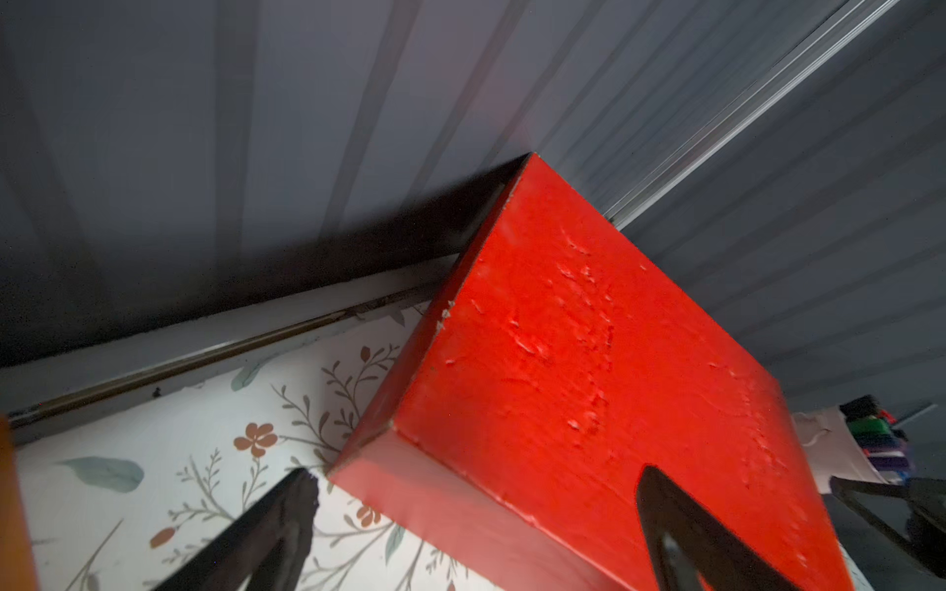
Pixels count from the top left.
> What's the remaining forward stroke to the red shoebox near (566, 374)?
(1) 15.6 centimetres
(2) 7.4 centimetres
(2) 7.4 centimetres
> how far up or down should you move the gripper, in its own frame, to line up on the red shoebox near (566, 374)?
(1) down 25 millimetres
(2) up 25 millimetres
(1) down 25 millimetres
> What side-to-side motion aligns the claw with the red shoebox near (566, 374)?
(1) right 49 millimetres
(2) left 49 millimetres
(1) right 49 millimetres
